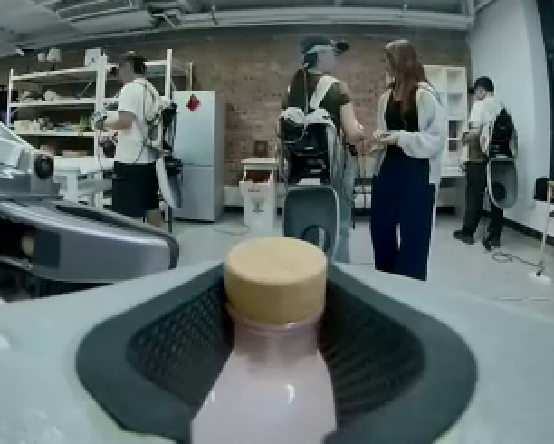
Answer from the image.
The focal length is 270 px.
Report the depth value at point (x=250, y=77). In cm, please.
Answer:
311.4 cm.
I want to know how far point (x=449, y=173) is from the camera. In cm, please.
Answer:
268.3 cm.
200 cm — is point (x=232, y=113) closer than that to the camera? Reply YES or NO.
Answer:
NO.
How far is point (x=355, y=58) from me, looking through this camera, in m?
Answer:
2.894 m.
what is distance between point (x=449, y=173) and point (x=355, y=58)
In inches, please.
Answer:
70.3 in.
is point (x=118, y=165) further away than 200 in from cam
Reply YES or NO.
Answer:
NO.
